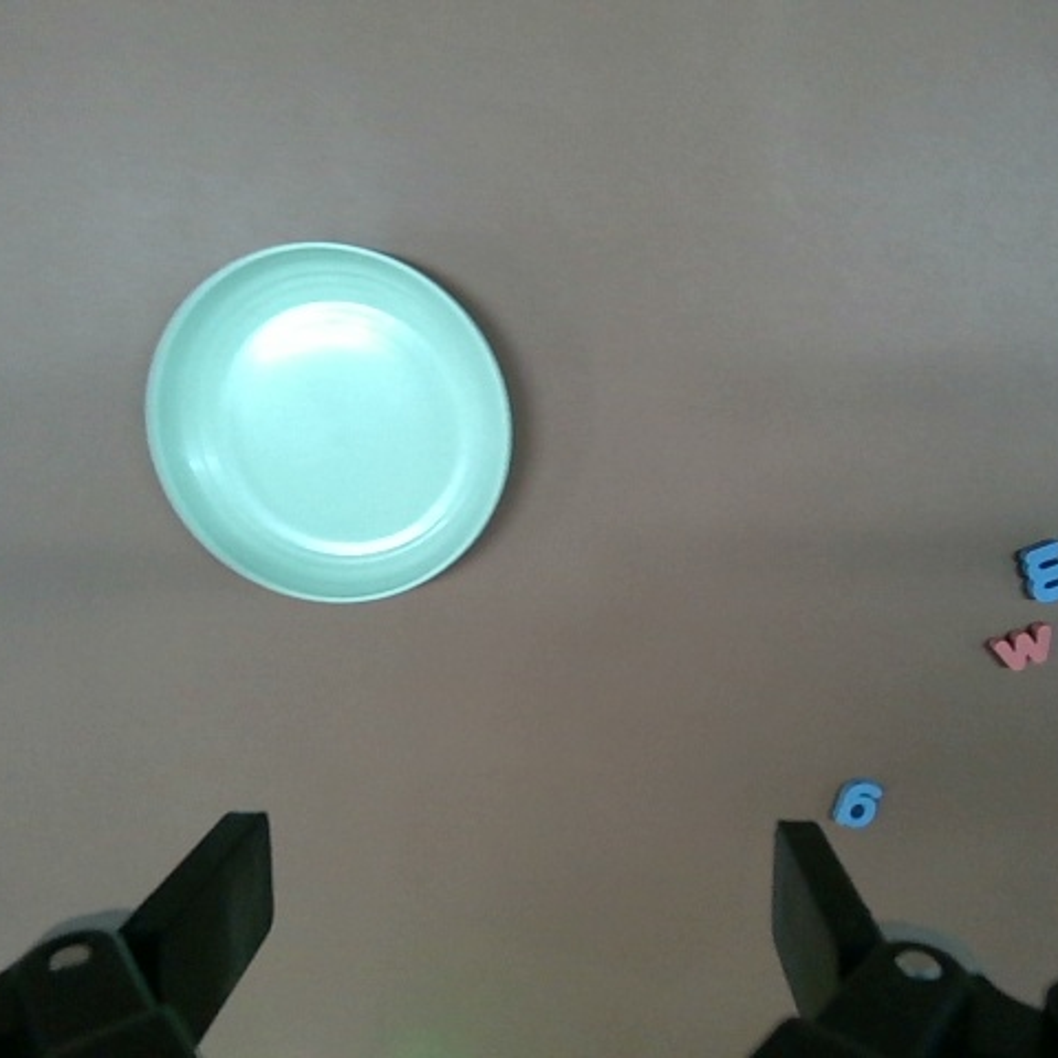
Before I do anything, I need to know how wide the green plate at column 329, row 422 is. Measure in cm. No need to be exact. 20 cm
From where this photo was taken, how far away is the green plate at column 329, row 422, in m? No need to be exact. 0.49 m
